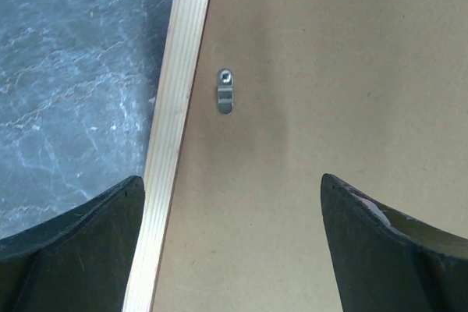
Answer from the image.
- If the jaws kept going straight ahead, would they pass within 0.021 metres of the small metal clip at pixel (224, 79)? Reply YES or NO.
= YES
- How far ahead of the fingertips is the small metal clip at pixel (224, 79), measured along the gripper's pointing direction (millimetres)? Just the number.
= 59
